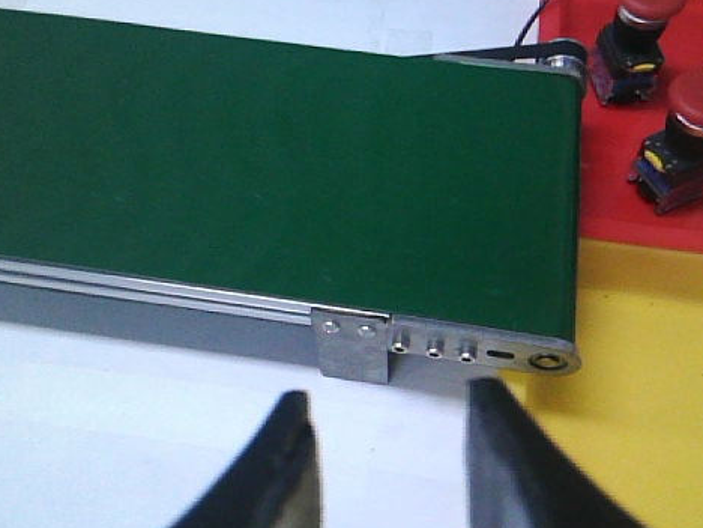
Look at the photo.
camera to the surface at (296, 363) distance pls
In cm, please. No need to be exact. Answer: 38 centimeters
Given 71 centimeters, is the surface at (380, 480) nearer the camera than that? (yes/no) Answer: Yes
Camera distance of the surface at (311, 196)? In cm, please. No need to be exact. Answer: 34 centimeters
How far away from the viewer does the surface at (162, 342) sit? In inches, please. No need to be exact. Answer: 15 inches
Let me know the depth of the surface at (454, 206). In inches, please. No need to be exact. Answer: 13 inches
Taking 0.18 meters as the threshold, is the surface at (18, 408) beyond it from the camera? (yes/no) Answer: Yes
